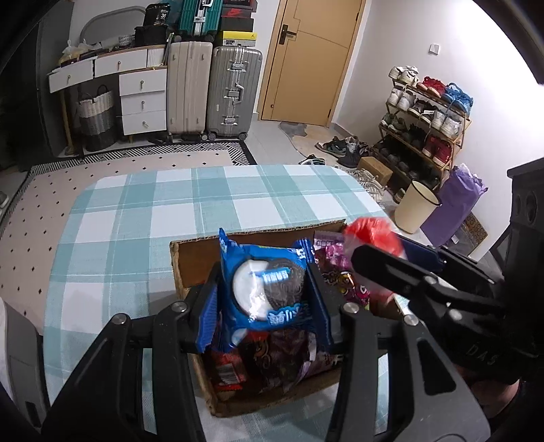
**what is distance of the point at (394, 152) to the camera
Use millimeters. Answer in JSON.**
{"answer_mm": 1424}

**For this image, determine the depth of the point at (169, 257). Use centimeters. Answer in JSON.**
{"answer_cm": 27.8}

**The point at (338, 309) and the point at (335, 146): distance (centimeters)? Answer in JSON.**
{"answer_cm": 181.4}

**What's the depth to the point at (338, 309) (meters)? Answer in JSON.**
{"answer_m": 0.079}

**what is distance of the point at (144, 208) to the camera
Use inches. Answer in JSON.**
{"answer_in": 13.1}

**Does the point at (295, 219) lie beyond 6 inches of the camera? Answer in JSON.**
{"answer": true}

